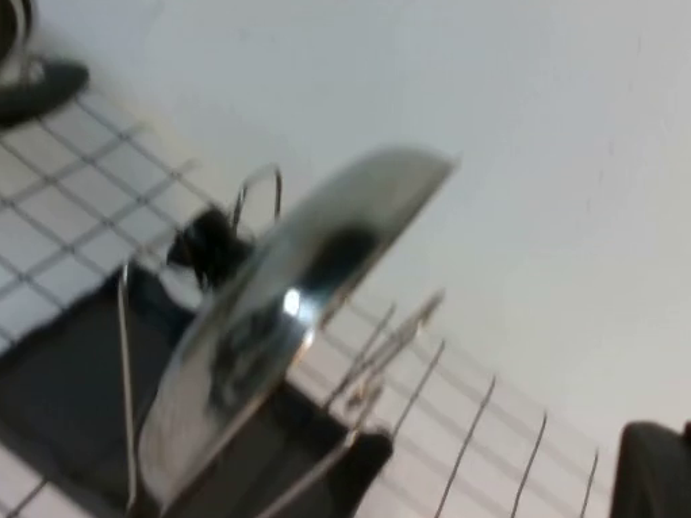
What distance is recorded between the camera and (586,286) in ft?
1.935

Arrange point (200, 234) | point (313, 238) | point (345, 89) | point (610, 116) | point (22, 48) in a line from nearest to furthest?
point (313, 238) → point (200, 234) → point (22, 48) → point (610, 116) → point (345, 89)

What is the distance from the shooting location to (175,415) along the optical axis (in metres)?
0.318

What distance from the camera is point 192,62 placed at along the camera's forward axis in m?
0.617

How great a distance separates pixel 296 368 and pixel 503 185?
0.629 feet

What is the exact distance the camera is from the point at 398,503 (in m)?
0.516

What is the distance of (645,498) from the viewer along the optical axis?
0.102 meters

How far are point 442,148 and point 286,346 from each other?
318 mm

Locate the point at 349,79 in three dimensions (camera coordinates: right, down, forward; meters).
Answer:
(0.003, -0.126, 0.576)

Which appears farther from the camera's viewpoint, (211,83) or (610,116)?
(211,83)

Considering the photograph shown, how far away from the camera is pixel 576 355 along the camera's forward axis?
62.3 centimetres

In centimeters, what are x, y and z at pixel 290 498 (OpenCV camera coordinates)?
(-3.2, 13.9, 47.7)

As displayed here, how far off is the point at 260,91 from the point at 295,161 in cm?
5.9

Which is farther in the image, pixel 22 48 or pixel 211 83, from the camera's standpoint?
pixel 211 83

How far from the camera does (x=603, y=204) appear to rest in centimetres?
55.2

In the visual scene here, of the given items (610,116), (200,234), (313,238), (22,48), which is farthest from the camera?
(610,116)

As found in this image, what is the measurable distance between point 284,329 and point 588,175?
32.4 cm

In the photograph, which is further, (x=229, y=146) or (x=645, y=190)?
(x=229, y=146)

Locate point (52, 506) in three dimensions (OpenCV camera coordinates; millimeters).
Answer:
(-144, 122, 408)

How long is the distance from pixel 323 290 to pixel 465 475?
318 mm

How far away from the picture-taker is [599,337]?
0.608 meters

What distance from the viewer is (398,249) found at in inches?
25.11

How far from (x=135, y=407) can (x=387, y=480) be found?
6.52 inches
